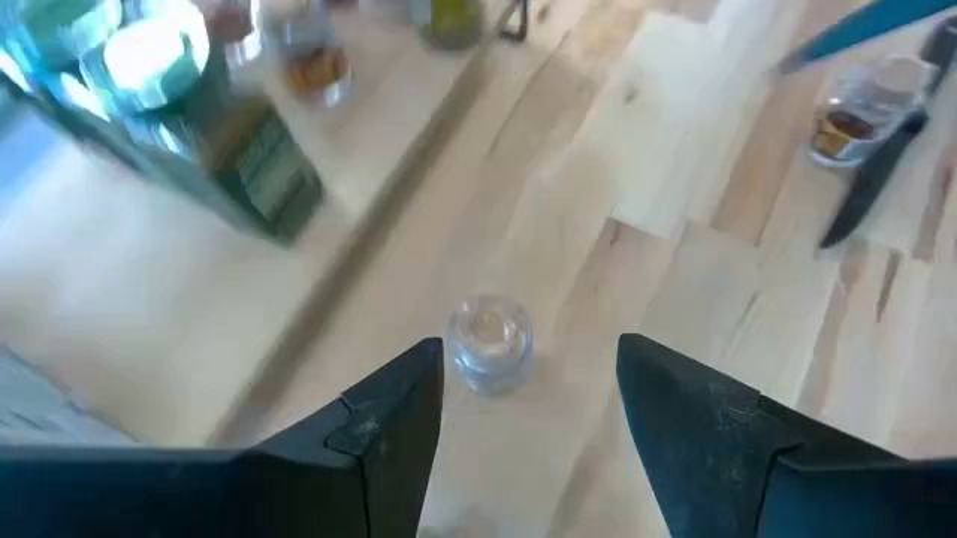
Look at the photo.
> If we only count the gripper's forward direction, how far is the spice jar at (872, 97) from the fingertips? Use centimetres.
around 17.6 centimetres
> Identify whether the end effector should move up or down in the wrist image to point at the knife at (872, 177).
up
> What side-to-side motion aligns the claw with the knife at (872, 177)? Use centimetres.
22.6 centimetres to the right
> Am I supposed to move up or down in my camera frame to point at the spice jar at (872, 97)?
up
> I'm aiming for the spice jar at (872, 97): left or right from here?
right
